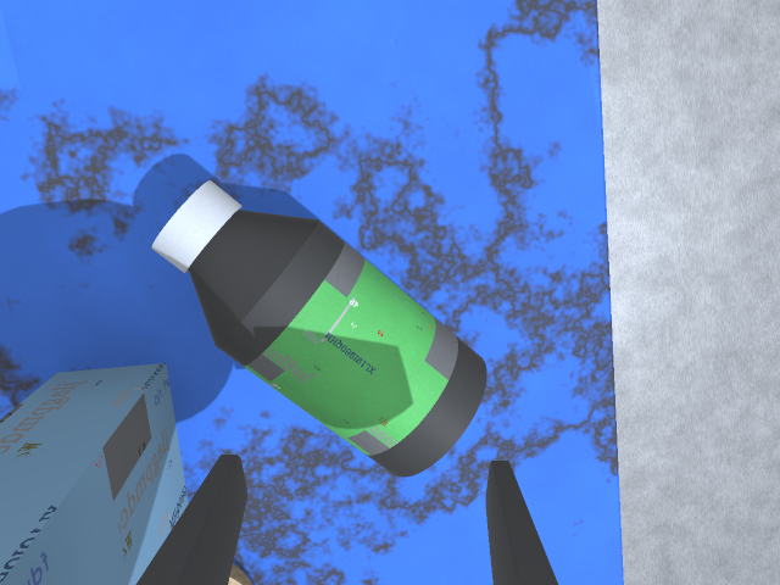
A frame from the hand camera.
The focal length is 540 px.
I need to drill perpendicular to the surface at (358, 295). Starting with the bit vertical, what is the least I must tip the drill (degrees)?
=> 44 deg.
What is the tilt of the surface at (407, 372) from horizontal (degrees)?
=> 23 deg.
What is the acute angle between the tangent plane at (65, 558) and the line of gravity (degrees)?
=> 0 deg.
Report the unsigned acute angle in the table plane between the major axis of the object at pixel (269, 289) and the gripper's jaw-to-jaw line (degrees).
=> 41 deg.
